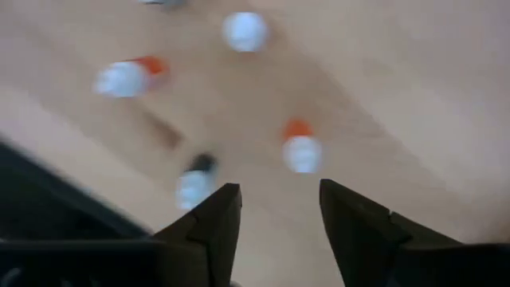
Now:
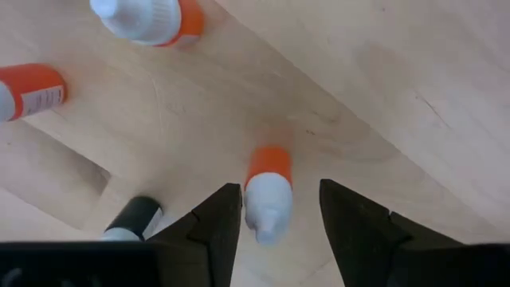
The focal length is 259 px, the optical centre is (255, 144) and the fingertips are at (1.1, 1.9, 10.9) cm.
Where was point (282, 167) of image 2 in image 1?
[307, 132]
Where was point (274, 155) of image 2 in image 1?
[300, 126]
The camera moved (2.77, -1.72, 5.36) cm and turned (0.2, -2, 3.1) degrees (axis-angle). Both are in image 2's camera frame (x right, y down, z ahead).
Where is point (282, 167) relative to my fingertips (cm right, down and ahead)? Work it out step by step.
Match in image 1: (307, 132)
Lens distortion: small
Without the rotation = (307, 132) rotated by (-0.2, 2, -3.1) degrees = (316, 130)
Parallax in y = 130 - 167 = -37 px
Pixels from centre = 130 - 144 = -14 px
Depth = (focal length * move down - pixels from centre * move ahead) / parallax = (259 * (-1.72) - (-14) * 5.36) / (-37) = (-445.48 - (-75.04)) / (-37) = -370.44 / (-37) = 10.0 cm
Right of the camera = (x - centre x) * depth / focal length = (282 - 255) * 10.0 / 259 = 1.0 cm
Down from the camera = (y - centre y) * depth / focal length = (167 - 144) * 10.0 / 259 = 0.9 cm
Offset = (right, down, depth) - fingertips = (1.0, 0.9, 10.0) - (1.1, 1.9, 10.9) = (-0.1, -1.0, -0.9) cm
Is that point where the fingertips would close? maybe
